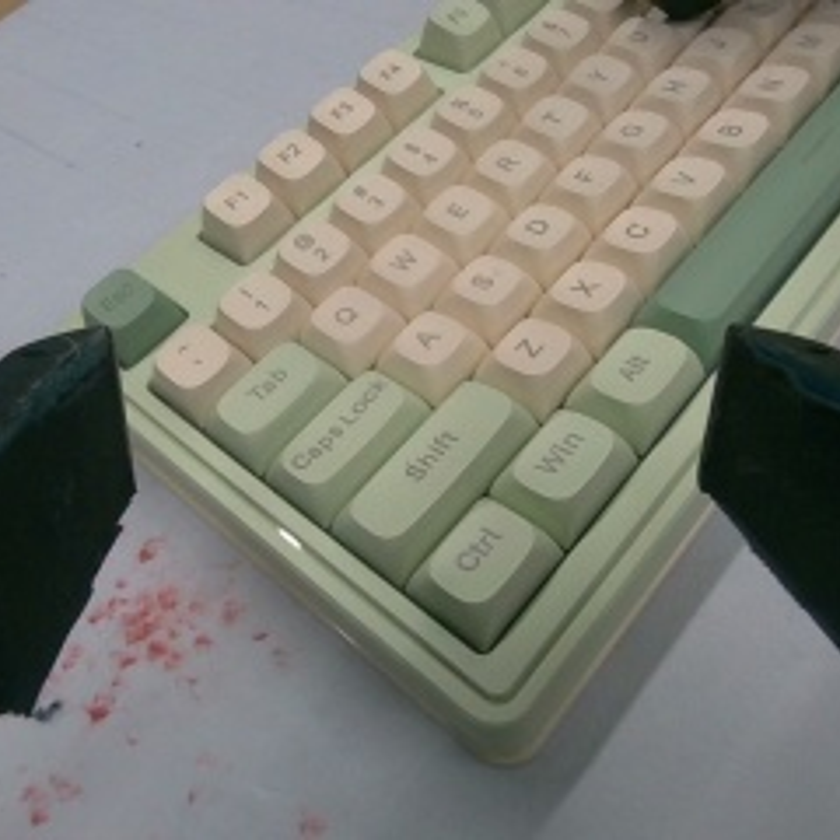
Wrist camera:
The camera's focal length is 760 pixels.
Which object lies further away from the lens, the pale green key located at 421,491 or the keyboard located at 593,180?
The keyboard.
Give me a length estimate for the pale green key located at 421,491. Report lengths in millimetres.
40mm.
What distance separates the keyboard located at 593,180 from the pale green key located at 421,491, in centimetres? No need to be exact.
9cm.
